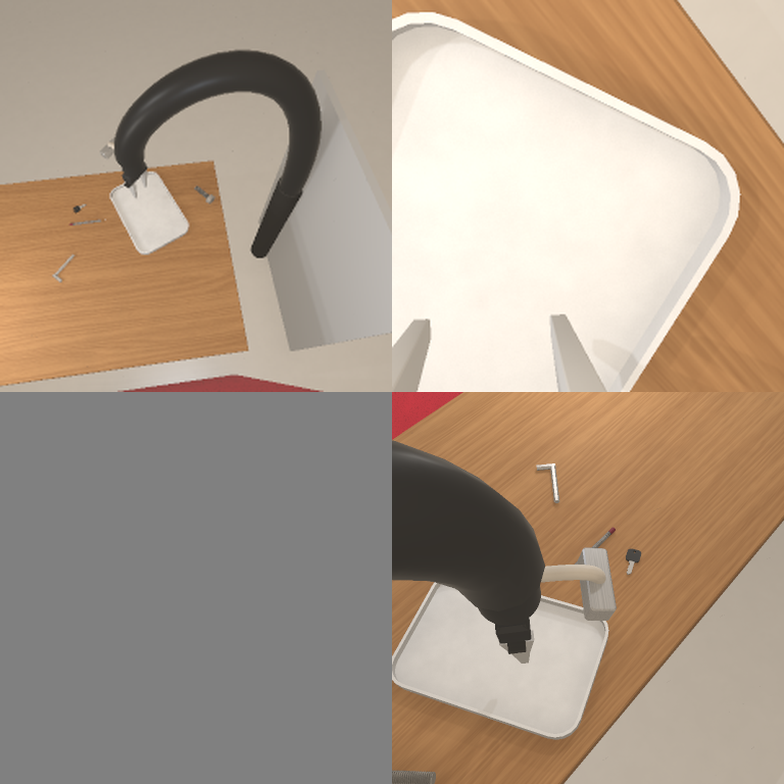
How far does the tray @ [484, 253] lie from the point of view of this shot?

About 205 millimetres.

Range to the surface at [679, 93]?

About 202 millimetres.

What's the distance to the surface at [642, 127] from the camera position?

About 200 millimetres.

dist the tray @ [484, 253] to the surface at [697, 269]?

About 100 millimetres.

